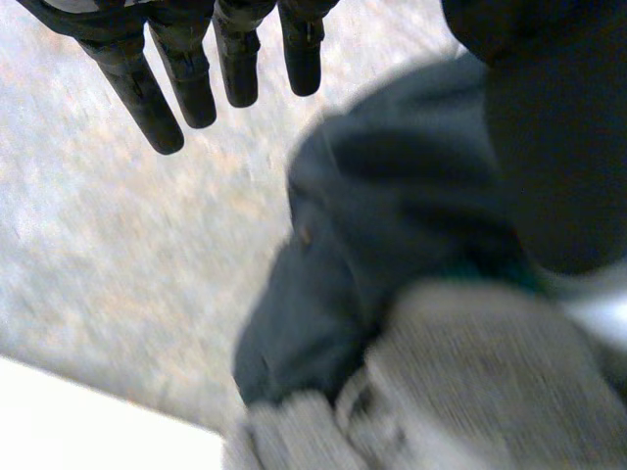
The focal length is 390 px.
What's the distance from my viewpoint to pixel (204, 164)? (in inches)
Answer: It's roughly 17.7 in from the lens.
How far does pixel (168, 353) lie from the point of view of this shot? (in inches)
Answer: 17.7 in.
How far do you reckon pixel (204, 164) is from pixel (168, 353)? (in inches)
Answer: My estimate is 8.9 in.
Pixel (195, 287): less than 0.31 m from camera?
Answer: nope
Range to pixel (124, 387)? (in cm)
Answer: Pixel (124, 387) sits about 44.0 cm away.
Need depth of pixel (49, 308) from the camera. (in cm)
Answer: Around 41.8 cm.
